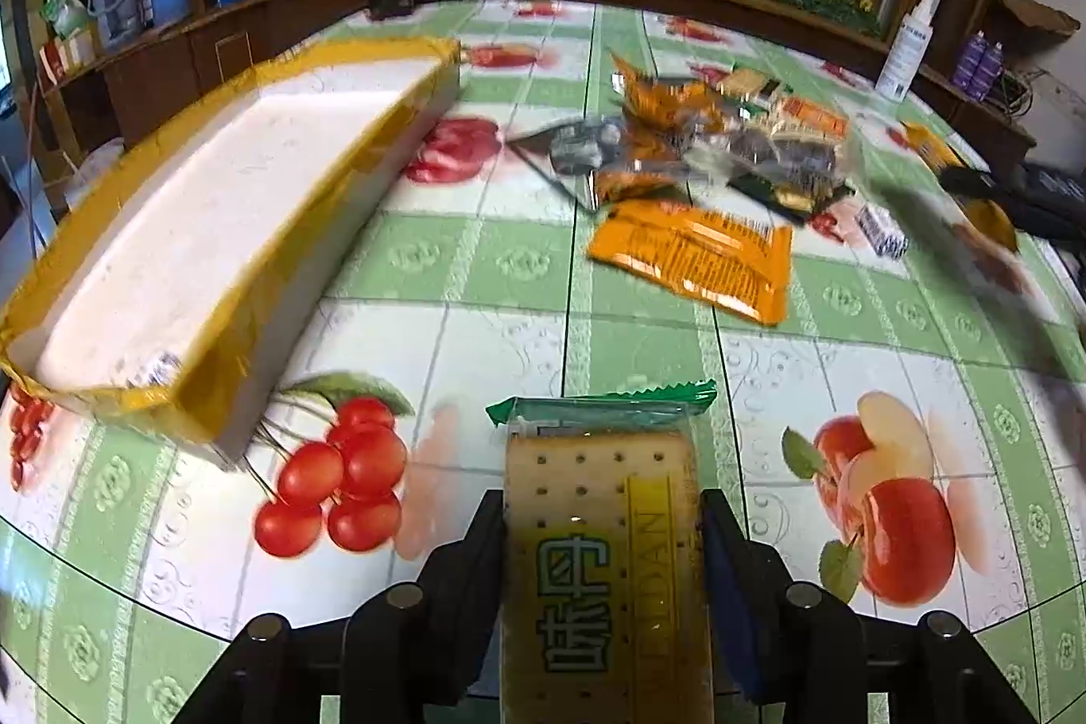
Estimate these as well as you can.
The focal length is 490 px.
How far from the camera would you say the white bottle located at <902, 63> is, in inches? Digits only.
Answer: 18.4
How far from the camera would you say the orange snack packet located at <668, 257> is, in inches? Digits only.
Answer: 8.0
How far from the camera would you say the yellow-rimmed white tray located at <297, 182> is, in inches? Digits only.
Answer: 8.5
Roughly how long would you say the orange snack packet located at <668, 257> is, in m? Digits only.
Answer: 0.089
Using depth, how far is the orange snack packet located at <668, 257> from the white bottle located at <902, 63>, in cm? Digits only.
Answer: 58.8
